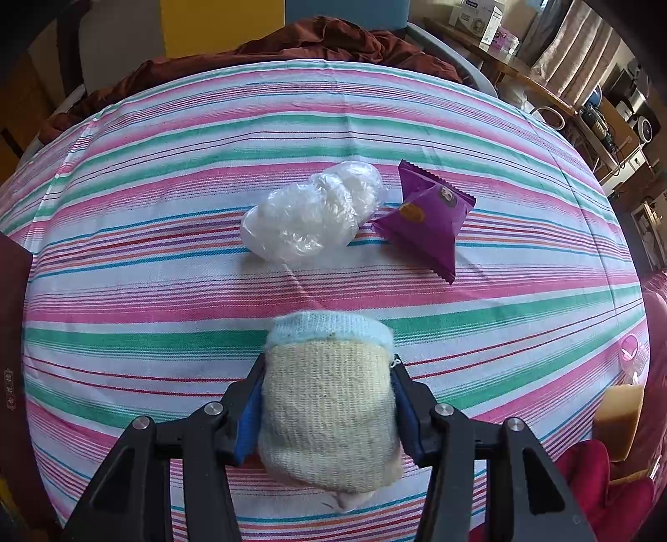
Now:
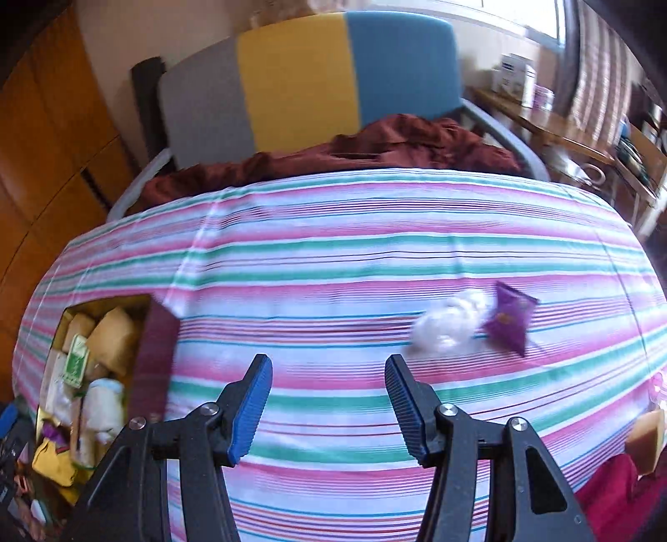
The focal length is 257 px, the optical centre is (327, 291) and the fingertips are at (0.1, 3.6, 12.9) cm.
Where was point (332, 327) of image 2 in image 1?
[152, 233]
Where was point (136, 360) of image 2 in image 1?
out of view
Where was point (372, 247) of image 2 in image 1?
[229, 132]
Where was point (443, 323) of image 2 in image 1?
[291, 210]
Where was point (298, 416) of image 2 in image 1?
[104, 362]
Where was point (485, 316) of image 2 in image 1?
[373, 204]
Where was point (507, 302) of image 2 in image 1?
[420, 191]
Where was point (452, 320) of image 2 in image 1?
[308, 207]
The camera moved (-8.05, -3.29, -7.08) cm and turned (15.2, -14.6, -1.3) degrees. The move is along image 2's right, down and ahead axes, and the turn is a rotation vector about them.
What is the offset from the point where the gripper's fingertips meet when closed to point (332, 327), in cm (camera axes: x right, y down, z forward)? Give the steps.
In image 1: (152, 233)
Lens distortion: too large to triangulate
Depth ≈ 23.8 cm
Right of the camera = (x − centre x) × depth ÷ focal length = (332 − 327) × 23.8 ÷ 257 = 0.5 cm
Down from the camera = (y − centre y) × depth ÷ focal length = (327 − 291) × 23.8 ÷ 257 = 3.3 cm
From the fingertips = (right, down, depth) − fingertips = (0.5, 3.3, 23.8) − (0.1, 3.6, 12.9) = (0.4, -0.3, 10.9) cm
Would closing now pinch that exact spot? no
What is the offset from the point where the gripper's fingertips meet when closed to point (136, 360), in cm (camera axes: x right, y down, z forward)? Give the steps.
In image 1: out of view, so can't triangulate
Depth ≈ 17.9 cm
Right of the camera ≈ -17.4 cm
Down from the camera ≈ 6.2 cm
From the fingertips = (right, down, depth) − fingertips = (-17.4, 6.2, 17.9) − (0.1, 3.6, 12.9) = (-17.5, 2.6, 5.0) cm
Would closing now pinch that exact spot? no
